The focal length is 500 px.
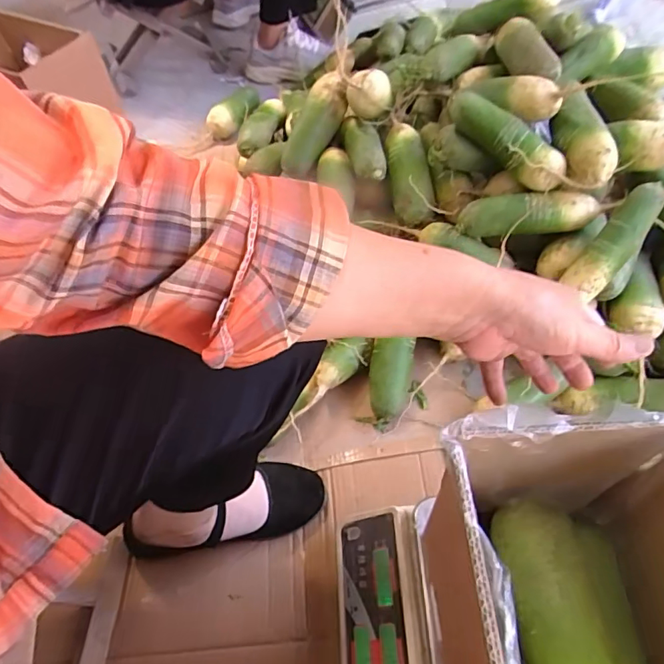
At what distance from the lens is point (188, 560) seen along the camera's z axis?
1.999ft

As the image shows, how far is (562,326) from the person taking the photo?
0.993 feet

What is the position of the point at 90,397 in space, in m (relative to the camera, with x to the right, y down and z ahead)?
(-0.175, 0.047, 0.358)

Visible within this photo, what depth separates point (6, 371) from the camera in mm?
383

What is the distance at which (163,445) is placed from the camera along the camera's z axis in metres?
0.34

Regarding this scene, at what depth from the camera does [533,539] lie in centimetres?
35.0

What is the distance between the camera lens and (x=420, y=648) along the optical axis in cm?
48.2

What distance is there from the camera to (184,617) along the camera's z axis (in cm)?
56.9

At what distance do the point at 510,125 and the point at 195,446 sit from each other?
56.4 cm

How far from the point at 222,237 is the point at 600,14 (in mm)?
1692

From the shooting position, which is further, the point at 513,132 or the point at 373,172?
the point at 373,172

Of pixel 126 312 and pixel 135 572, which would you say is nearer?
pixel 126 312

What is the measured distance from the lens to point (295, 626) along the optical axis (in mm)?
577

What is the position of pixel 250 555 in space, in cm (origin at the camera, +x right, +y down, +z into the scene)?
(-10.2, 27.8, 61.7)

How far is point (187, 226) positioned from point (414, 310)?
0.14 meters

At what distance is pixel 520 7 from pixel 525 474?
84.9 centimetres

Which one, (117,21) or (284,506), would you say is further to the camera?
(117,21)

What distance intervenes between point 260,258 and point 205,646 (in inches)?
19.97

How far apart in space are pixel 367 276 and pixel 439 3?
1432 millimetres

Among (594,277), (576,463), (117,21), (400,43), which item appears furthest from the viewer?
(117,21)

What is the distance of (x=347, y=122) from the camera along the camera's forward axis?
801 millimetres

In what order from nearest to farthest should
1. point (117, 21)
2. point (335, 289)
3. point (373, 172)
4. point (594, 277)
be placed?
point (335, 289)
point (594, 277)
point (373, 172)
point (117, 21)

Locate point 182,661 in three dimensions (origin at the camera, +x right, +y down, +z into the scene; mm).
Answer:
(-165, 364, 547)
